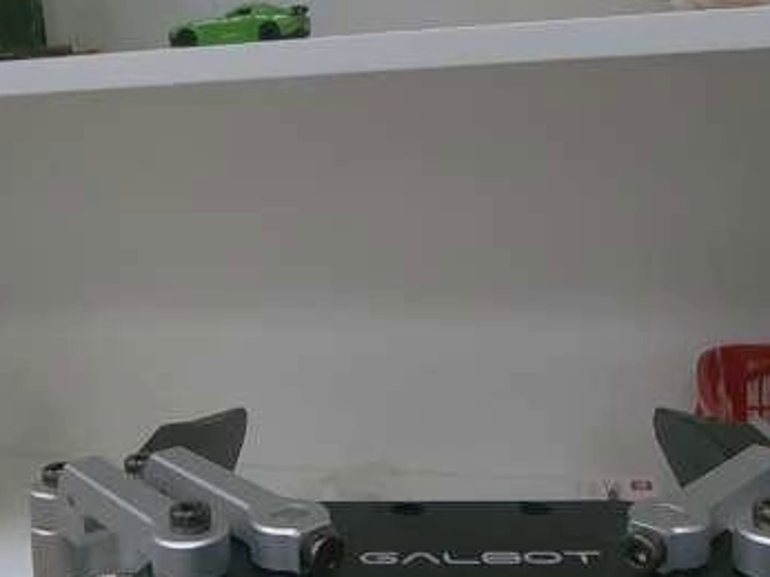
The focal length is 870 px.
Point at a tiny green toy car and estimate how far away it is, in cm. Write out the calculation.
Position in the image: (258, 23)
Opposite edges: (175, 30), (310, 17)
Span in the image = √((310 - 175)² + (30 - 17)²) = 136 px
Physical span ≈ 7.8 cm
Depth = focal length × physical span / span in the image = 870 × 7.8 / 136 = 49.9 cm
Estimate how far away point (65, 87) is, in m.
0.461
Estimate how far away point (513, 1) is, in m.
0.633
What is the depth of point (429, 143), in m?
0.668
